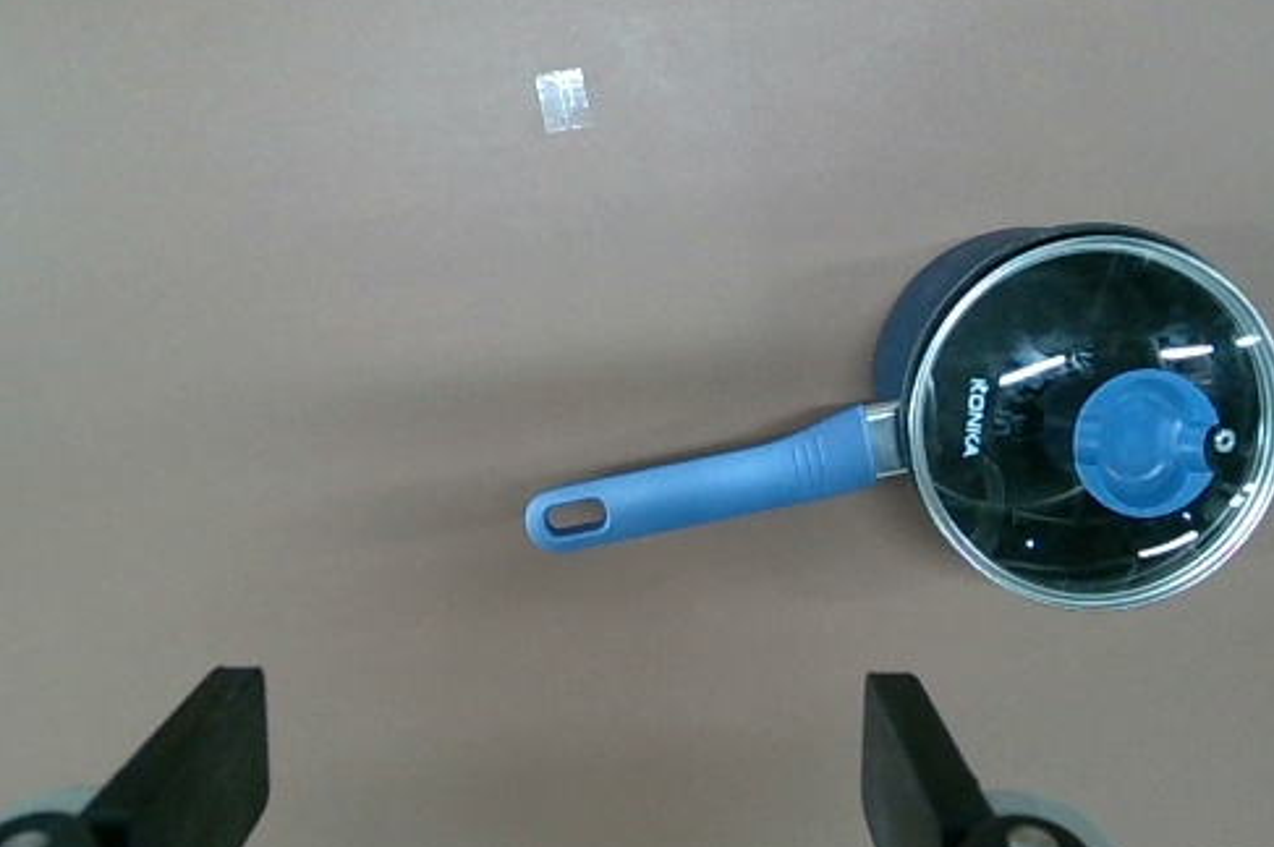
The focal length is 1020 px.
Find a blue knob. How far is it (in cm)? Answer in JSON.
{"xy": [1139, 435], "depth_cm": 41.4}
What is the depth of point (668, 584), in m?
0.553
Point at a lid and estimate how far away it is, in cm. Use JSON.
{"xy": [1100, 396], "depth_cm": 41.5}
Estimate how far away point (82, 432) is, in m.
0.542
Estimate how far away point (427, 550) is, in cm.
55.0
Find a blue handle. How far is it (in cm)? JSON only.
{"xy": [825, 461], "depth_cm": 45.8}
